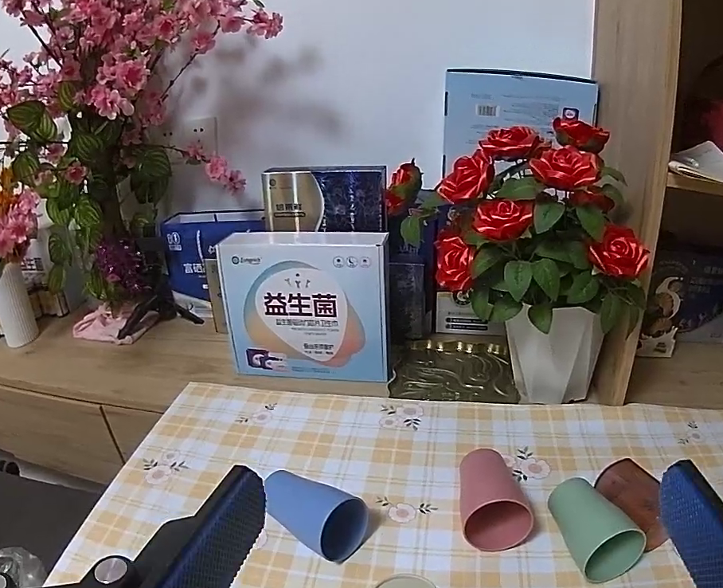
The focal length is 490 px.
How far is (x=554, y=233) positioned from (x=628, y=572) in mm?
399

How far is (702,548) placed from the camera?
0.233 ft

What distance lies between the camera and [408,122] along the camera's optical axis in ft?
2.999

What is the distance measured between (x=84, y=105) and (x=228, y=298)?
1.600ft

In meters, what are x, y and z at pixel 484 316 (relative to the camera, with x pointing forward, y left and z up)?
(0.620, -0.158, -0.029)

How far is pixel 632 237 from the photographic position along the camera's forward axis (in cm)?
51.7

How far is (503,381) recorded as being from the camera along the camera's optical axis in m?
0.782

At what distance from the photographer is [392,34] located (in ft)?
2.806

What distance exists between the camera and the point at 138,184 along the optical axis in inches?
40.38

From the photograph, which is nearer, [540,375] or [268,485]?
[268,485]

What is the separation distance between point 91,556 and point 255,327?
17.96 inches

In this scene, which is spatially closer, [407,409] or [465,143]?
[407,409]

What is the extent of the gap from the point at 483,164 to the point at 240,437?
475 millimetres

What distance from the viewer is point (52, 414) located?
85.2 cm

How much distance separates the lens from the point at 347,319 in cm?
76.9

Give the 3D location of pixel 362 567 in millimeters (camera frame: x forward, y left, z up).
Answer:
(433, 9, -268)

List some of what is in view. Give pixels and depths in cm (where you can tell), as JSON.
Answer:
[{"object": "blue cup", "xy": [315, 513], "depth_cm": 42.6}, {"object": "green cup", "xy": [594, 531], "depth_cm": 37.3}, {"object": "potted red rose", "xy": [546, 267], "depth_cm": 51.6}, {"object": "pink cup", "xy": [494, 500]}, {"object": "brown translucent cup", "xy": [631, 491], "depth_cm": 41.8}]

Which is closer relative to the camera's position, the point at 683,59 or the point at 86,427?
the point at 683,59
